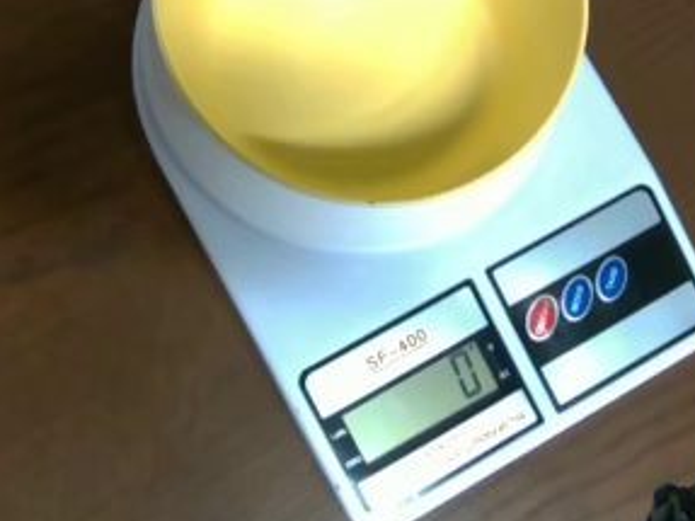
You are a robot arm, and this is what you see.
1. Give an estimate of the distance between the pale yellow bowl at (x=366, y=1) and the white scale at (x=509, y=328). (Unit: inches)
My estimate is 4.7 in.
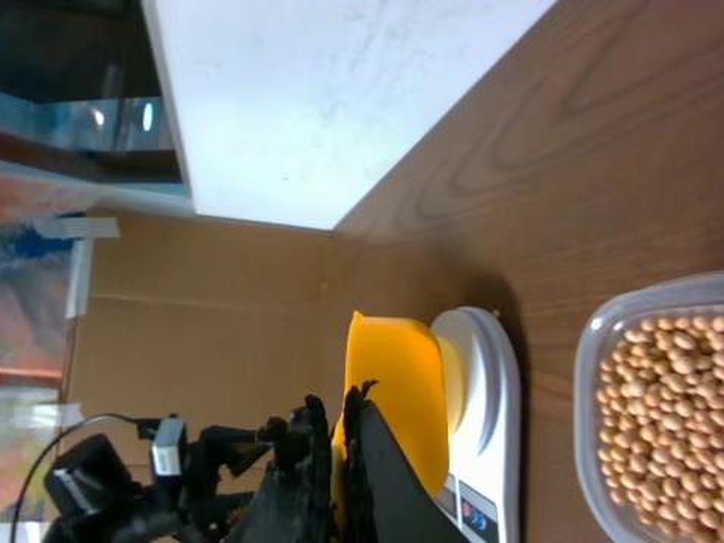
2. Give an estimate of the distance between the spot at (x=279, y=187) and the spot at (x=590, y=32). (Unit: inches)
My estimate is 26.7 in.
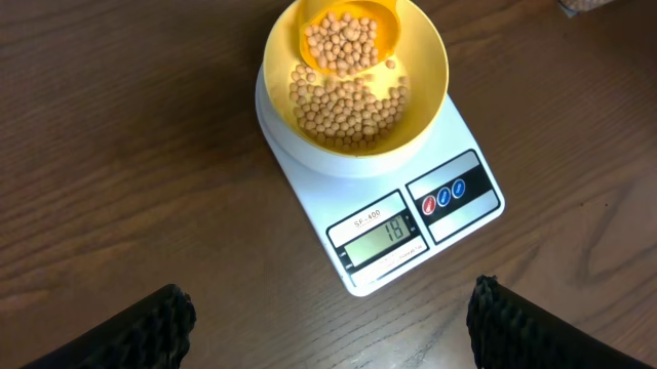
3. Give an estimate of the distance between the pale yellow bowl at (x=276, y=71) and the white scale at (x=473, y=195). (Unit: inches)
My estimate is 7.2 in.
